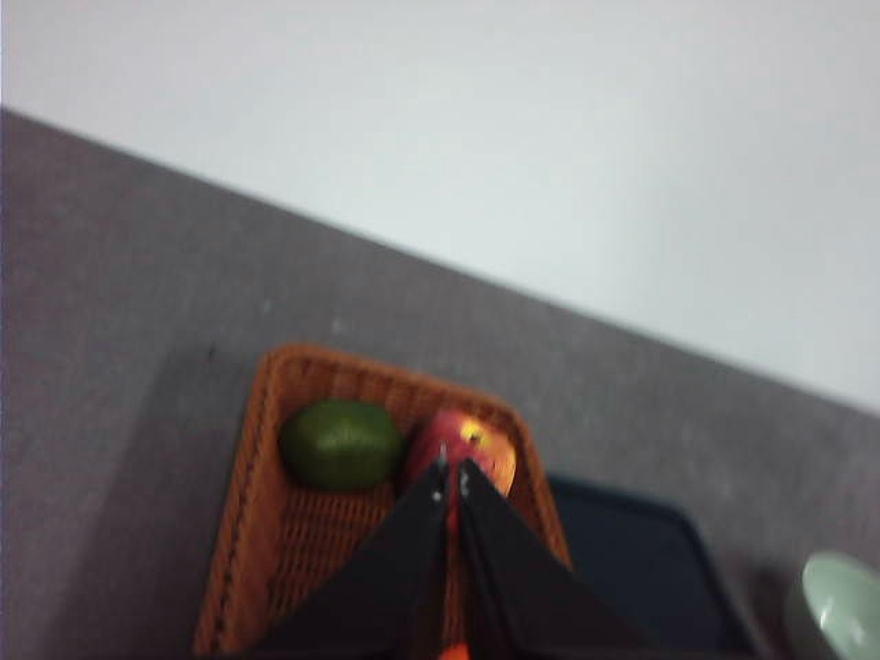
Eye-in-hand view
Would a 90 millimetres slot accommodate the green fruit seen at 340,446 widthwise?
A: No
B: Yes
B
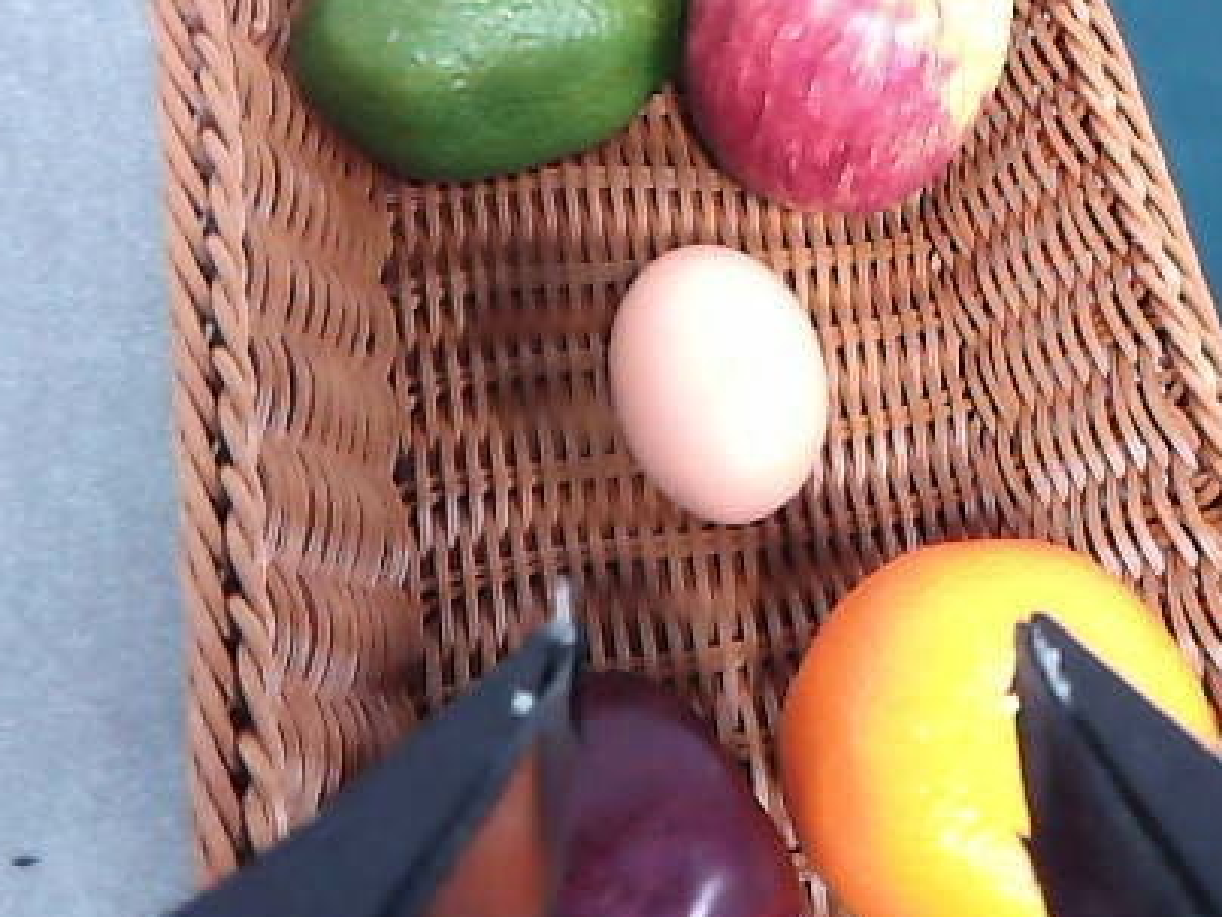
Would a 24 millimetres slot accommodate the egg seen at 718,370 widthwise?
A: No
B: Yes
A
